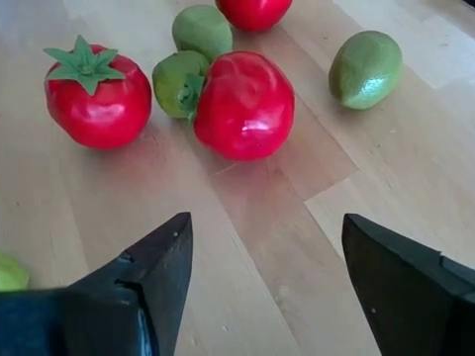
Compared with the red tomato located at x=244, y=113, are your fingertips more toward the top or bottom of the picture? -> bottom
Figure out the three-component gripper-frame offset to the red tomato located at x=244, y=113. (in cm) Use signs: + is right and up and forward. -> [-0.8, 2.5, 9.3]
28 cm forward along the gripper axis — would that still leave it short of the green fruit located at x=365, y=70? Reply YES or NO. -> NO
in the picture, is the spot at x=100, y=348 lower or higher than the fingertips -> lower
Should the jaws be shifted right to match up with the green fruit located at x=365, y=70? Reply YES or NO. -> YES
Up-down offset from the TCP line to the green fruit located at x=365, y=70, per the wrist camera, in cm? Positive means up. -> 4.8
